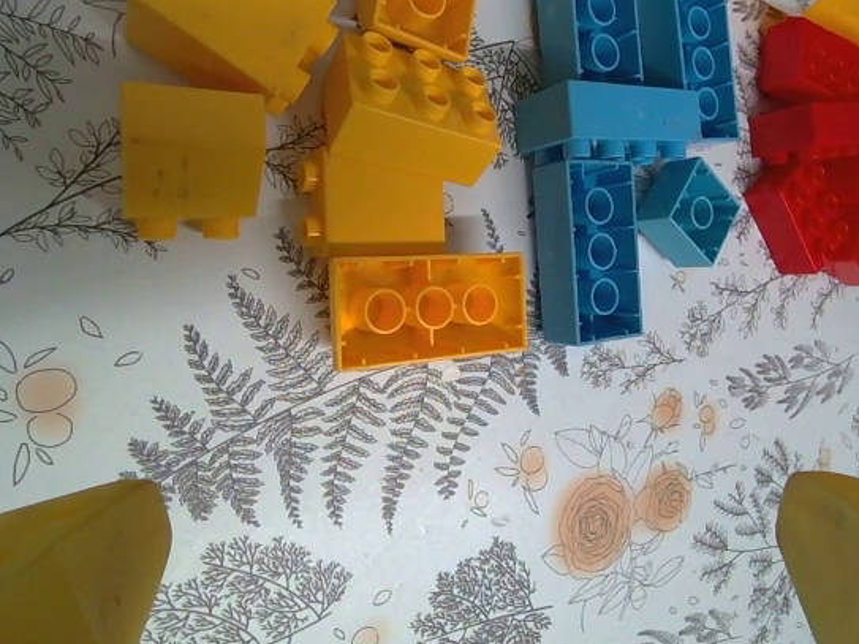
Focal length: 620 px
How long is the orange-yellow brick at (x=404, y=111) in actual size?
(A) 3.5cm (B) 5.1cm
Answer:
(B) 5.1cm
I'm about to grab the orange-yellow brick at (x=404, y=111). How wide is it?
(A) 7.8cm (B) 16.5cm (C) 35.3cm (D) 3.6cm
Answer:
(D) 3.6cm
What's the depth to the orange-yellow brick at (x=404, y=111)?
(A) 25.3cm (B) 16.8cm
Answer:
(B) 16.8cm
